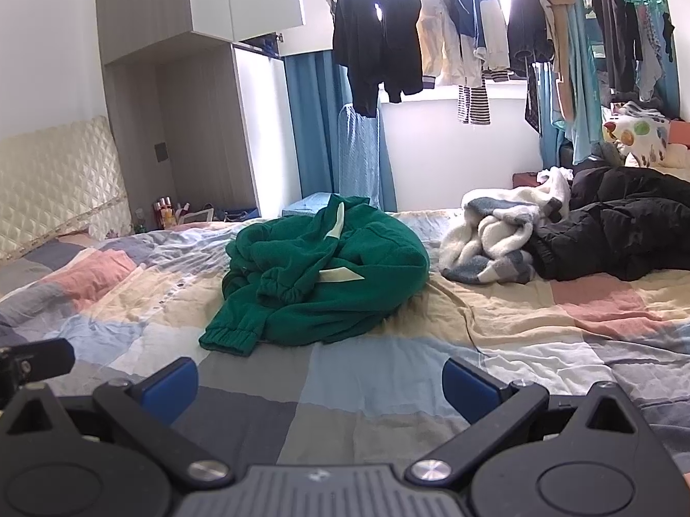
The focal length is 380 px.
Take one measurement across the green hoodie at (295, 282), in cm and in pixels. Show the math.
Actual size ~ 38.3 cm
Endpoints: (219, 310), (418, 239)
Apparent size = sqrt((418 - 219)**2 + (310 - 239)**2) = 211 px
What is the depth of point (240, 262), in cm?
77.3
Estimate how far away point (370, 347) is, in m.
0.56
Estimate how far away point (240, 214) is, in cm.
176.0
